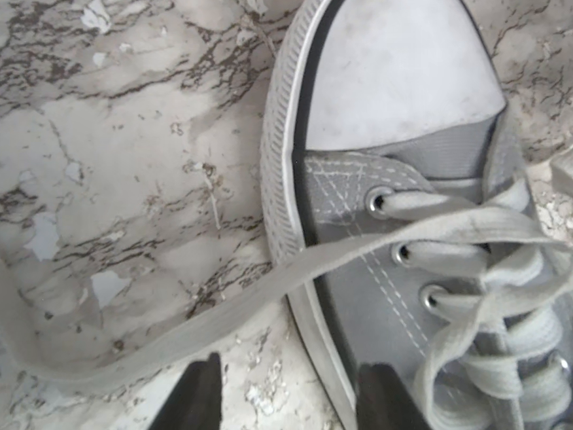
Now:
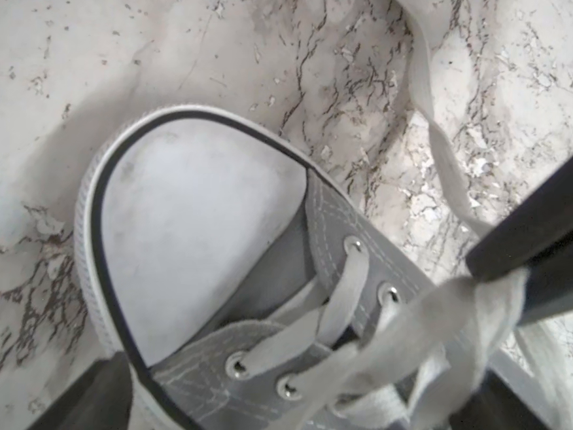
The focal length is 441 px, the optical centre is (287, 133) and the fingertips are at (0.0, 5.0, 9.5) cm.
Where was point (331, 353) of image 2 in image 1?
[462, 248]
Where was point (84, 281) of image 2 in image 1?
[293, 47]
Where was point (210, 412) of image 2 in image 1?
[330, 221]
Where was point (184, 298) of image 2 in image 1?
[373, 113]
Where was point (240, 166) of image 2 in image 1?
[466, 47]
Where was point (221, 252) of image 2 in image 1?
[421, 99]
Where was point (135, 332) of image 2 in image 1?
[314, 113]
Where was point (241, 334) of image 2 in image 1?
[404, 174]
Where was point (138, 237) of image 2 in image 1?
[365, 39]
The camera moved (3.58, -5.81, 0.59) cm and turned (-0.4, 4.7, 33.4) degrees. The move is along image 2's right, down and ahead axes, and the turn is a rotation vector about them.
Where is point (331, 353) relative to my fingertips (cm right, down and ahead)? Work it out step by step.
Same point in image 1: (462, 248)
Lens distortion: small
Without the rotation = (462, 248) rotated by (0.4, -4.7, -33.4) degrees = (455, 140)
Parallax in y = 140 - 353 = -213 px
Pixels from centre = 140 - 133 = 7 px
Depth = (focal length * move down - pixels from centre * move ahead) / parallax = (441 * (-5.81) - 7 * 0.59) / (-213) = (-2562.21 - 4.13) / (-213) = -2566.34 / (-213) = 12.0 cm
Right of the camera ~ 1.2 cm
Down from the camera ~ 5.6 cm
From the fingertips = (right, down, depth) - fingertips = (1.2, 5.6, 12.0) - (0.0, 5.0, 9.5) = (1.2, 0.6, 2.5) cm
Between the fingers? no
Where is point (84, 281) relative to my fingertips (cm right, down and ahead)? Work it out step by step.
Same point in image 1: (293, 47)
Lens distortion: small
Without the rotation = (293, 47) rotated by (0.4, -4.7, -33.4) degrees = (209, 65)
Parallax in y = 65 - 281 = -216 px
Pixels from centre = 65 - 133 = -68 px
Depth = (focal length * move down - pixels from centre * move ahead) / parallax = (441 * (-5.81) - (-68) * 0.59) / (-216) = (-2562.21 - (-40.12)) / (-216) = -2522.09 / (-216) = 11.7 cm
Right of the camera ~ -5.4 cm
Down from the camera ~ 3.7 cm
From the fingertips = (right, down, depth) - fingertips = (-5.4, 3.7, 11.7) - (0.0, 5.0, 9.5) = (-5.4, -1.3, 2.2) cm
Between the fingers? no
